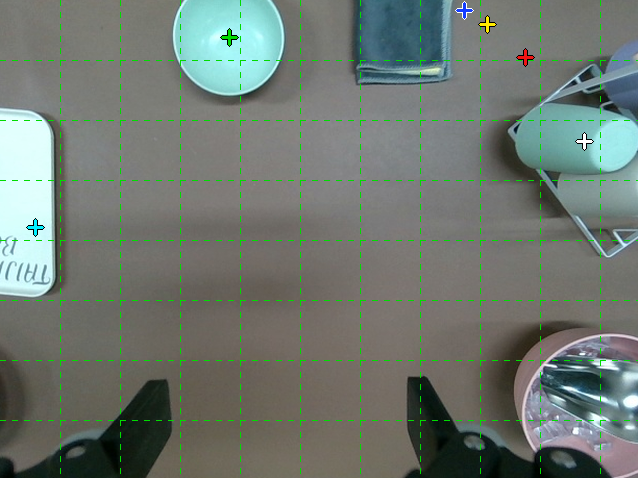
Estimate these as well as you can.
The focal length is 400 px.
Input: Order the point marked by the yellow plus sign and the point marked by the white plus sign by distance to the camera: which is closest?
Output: the point marked by the white plus sign
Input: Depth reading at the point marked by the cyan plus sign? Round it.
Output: approximately 58 cm
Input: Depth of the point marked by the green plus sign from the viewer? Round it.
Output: approximately 53 cm
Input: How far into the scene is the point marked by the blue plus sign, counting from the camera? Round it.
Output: approximately 52 cm
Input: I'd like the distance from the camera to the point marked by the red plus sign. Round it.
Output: approximately 52 cm
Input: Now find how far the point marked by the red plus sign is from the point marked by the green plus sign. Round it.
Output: approximately 39 cm
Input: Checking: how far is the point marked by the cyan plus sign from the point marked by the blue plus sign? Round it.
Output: approximately 67 cm
